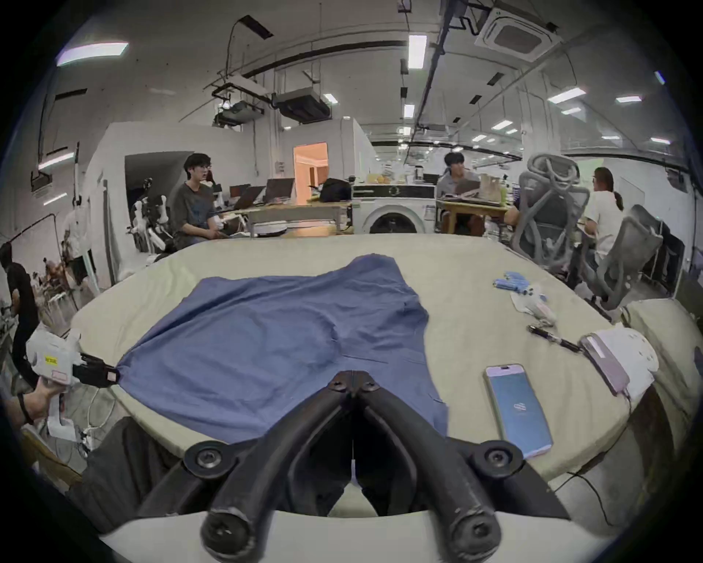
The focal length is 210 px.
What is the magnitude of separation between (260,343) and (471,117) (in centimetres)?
979.2

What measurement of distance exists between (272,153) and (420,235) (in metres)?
6.196

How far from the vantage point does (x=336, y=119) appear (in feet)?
16.694

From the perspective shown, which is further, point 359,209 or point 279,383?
point 359,209

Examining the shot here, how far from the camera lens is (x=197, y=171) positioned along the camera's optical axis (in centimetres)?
127.6

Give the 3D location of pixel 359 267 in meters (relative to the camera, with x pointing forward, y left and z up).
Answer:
(0.533, -0.019, 0.037)

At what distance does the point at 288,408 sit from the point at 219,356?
16.9cm

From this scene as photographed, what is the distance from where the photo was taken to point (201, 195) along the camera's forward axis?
4.771ft

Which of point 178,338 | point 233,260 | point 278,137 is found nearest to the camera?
point 178,338

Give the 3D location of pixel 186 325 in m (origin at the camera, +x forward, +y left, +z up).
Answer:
(0.365, 0.370, -0.098)

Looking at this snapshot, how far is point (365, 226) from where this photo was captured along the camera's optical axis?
1.476 meters

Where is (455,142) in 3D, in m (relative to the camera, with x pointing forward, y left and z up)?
(6.541, -4.213, 5.669)

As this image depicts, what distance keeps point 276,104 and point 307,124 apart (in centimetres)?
152.6

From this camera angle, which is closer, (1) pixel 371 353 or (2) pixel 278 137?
(1) pixel 371 353

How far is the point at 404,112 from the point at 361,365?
7633mm

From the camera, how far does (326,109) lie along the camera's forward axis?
476.7cm

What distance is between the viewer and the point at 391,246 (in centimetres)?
89.4

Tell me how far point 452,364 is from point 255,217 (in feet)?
5.260

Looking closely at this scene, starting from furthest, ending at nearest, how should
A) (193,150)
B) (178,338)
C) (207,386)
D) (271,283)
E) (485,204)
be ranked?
(193,150) > (485,204) > (271,283) > (178,338) > (207,386)

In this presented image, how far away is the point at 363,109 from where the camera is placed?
6.244 m

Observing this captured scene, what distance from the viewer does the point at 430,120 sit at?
20.521 feet

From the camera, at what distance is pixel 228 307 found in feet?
1.436
